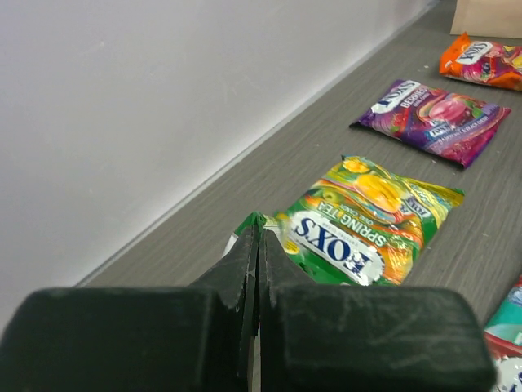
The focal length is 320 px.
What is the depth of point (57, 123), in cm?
27.8
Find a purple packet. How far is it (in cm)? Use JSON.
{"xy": [452, 126], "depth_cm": 38.9}
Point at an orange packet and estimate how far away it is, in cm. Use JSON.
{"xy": [488, 63], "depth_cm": 48.5}
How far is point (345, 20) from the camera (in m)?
0.55
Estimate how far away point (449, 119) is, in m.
0.39
